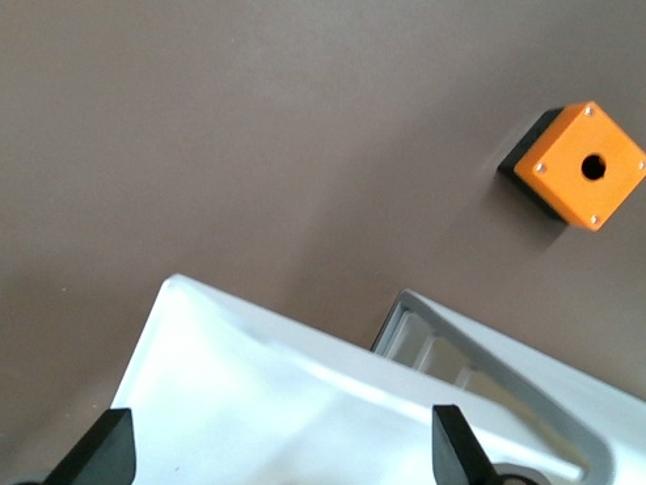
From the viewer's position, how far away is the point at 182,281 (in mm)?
229

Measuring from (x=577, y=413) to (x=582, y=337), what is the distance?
1.022ft

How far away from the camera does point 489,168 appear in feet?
1.512

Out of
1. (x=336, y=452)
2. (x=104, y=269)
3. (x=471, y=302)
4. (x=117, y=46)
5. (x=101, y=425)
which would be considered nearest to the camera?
(x=101, y=425)

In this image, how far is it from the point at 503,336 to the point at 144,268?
33.7 cm

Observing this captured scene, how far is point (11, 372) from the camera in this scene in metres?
0.445

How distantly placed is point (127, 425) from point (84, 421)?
1.217ft

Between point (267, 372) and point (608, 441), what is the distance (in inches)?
5.68

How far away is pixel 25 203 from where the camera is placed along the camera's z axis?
0.423 metres

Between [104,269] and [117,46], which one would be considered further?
[104,269]

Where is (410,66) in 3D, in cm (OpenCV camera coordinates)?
(7.7, -15.4, 43.9)

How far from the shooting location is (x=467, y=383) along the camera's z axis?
0.991 feet

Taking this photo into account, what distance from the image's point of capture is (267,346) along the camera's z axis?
193 millimetres

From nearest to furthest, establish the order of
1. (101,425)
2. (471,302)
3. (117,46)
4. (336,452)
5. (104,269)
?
(101,425) → (336,452) → (117,46) → (104,269) → (471,302)

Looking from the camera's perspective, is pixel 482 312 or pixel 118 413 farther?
pixel 482 312

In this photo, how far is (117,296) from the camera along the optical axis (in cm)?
44.5

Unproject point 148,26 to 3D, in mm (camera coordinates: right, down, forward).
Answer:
(-144, -178, 410)

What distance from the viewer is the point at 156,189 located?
0.433m

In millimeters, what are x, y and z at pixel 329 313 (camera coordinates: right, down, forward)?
(6, 65, 468)

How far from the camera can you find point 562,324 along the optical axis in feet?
1.623

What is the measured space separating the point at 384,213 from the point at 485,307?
13.4 centimetres

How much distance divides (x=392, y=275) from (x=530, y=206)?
0.143m

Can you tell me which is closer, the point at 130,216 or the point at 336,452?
the point at 336,452
